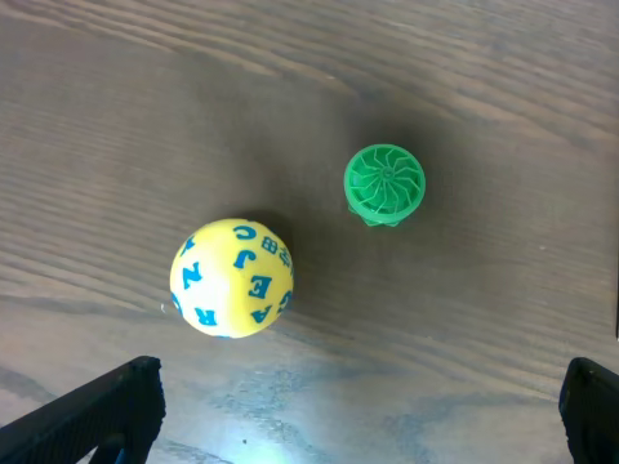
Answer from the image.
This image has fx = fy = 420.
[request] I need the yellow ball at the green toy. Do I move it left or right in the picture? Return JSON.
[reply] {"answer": "right"}
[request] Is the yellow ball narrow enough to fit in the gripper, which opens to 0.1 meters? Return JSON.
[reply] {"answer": true}
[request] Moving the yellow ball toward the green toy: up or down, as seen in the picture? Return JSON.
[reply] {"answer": "up"}
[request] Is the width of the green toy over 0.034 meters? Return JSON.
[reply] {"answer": true}
